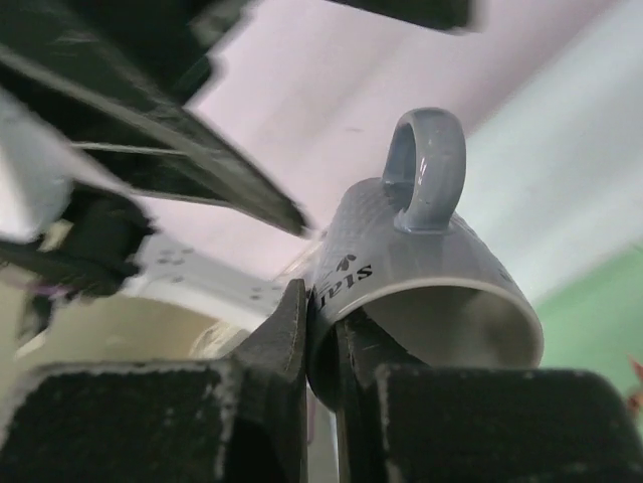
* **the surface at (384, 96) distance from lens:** 0.638 m
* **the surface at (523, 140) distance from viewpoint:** 0.537 m
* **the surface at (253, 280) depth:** 0.449 m
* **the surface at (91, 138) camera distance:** 0.130 m
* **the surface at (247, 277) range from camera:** 0.446 m
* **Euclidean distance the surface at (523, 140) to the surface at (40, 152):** 0.550 m
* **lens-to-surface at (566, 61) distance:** 0.545 m
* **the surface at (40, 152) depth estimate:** 0.294 m
